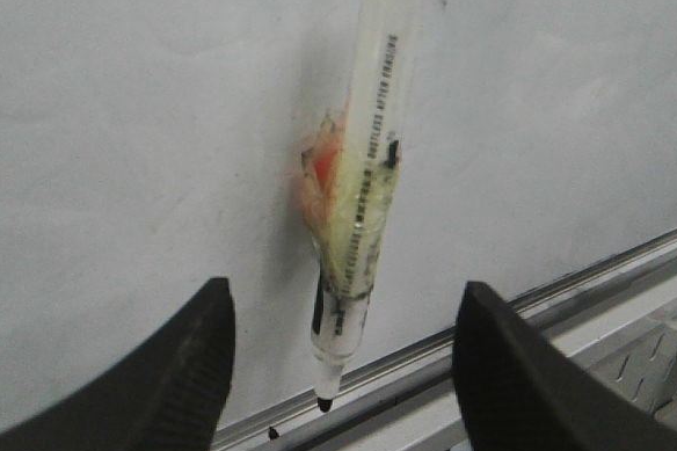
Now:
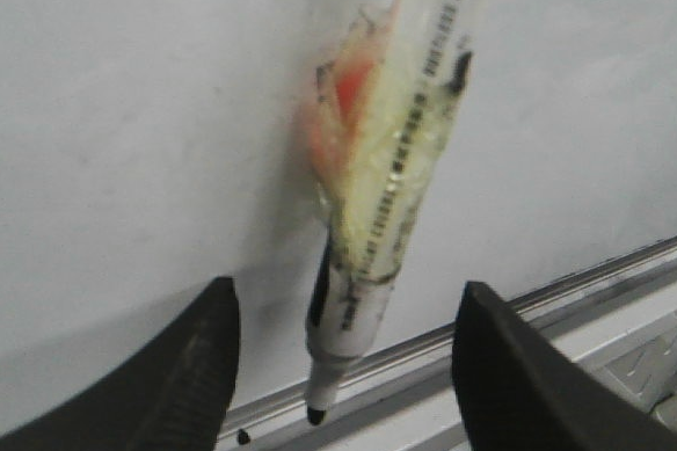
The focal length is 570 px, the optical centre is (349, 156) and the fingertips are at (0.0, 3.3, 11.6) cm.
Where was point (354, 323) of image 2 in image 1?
[343, 329]
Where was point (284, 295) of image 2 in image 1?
[295, 316]
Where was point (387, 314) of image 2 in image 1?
[368, 322]
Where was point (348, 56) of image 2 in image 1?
[321, 144]
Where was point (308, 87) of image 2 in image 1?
[297, 166]
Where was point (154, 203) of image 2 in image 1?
[198, 253]
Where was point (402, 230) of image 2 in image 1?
[369, 260]
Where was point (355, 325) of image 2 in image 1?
[344, 331]
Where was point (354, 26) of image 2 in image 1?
[323, 124]
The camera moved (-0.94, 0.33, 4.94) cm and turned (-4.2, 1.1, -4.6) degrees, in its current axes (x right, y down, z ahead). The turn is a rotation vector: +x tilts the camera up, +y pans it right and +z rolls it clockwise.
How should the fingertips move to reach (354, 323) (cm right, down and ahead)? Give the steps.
Same point in image 1: (343, 329)
Lens distortion: small
With the camera's turn undone = (343, 329) rotated by (4.2, -1.1, 4.6) degrees = (320, 283)
Disparity in y = 283 − 323 = -40 px
Pixels from centre = 283 − 156 = 127 px
Depth = (focal length × move down − pixels from centre × move ahead) ÷ disparity = (570 × 0.33 − 127 × 4.94) ÷ (-40) = (188.1 − 627.38) ÷ (-40) = -439.28 ÷ (-40) = 11.0 cm
Right of the camera = (x − centre x) × depth ÷ focal length = (354 − 349) × 11.0 ÷ 570 = 0.1 cm
Down from the camera = (y − centre y) × depth ÷ focal length = (323 − 156) × 11.0 ÷ 570 = 3.2 cm
Offset = (right, down, depth) − fingertips = (0.1, 3.2, 11.0) − (0.0, 3.3, 11.6) = (0.1, -0.1, -0.6) cm
Is that point where the fingertips would close? yes
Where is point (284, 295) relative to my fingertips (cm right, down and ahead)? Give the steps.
Same point in image 1: (295, 316)
Lens distortion: small
With the camera's turn undone = (295, 316) rotated by (4.2, -1.1, 4.6) degrees = (274, 267)
Disparity in y = 267 − 295 = -28 px
Pixels from centre = 267 − 156 = 111 px
Depth = (focal length × move down − pixels from centre × move ahead) ÷ disparity = (570 × 0.33 − 111 × 4.94) ÷ (-28) = (188.1 − 548.34) ÷ (-28) = -360.24 ÷ (-28) = 12.9 cm
Right of the camera = (x − centre x) × depth ÷ focal length = (284 − 349) × 12.9 ÷ 570 = -1.5 cm
Down from the camera = (y − centre y) × depth ÷ focal length = (295 − 156) × 12.9 ÷ 570 = 3.1 cm
Offset = (right, down, depth) − fingertips = (-1.5, 3.1, 12.9) − (0.0, 3.3, 11.6) = (-1.5, -0.2, 1.3) cm
Is that point where the fingertips would close? maybe
